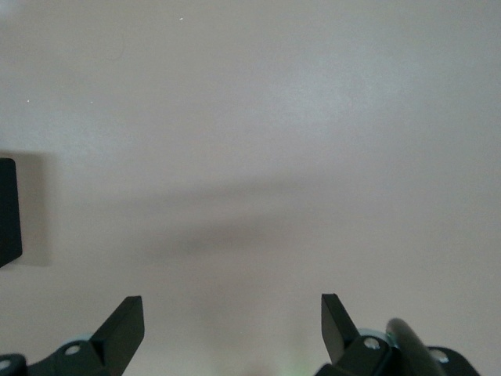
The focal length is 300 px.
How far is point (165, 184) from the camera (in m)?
0.616
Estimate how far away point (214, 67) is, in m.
0.567
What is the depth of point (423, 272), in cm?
59.0
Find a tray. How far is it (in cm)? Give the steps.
Position in the image: (7, 212)
Edges: (11, 158), (11, 261)
Size in the image = 261 − 158 = 103 px
Real size ≈ 21.9 cm
Depth = focal length × real size ÷ size in the image = 300 × 21.9 ÷ 103 = 63.8 cm
